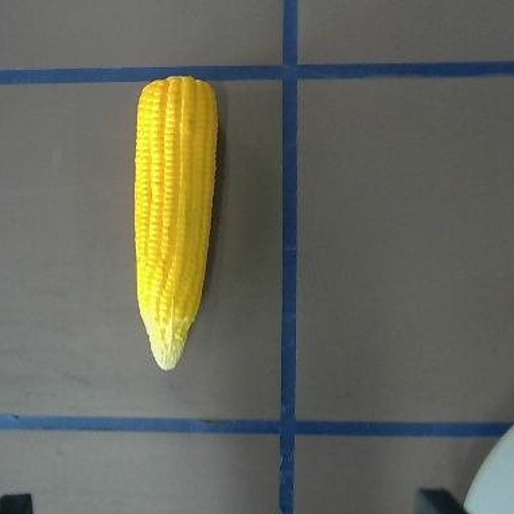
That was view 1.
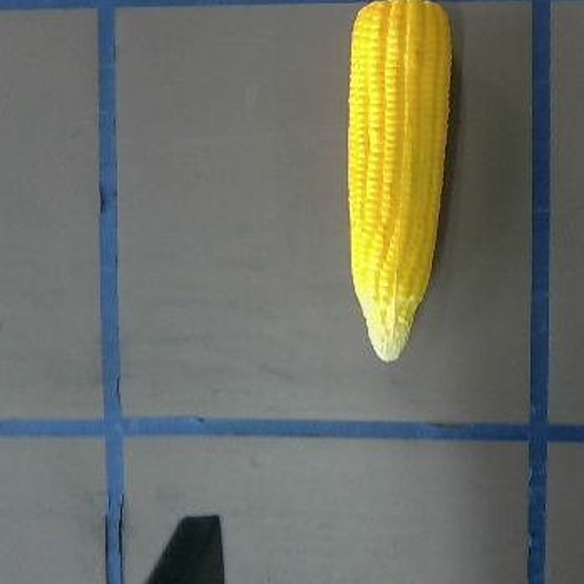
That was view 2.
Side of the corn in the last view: right.
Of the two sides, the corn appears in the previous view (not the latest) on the left.
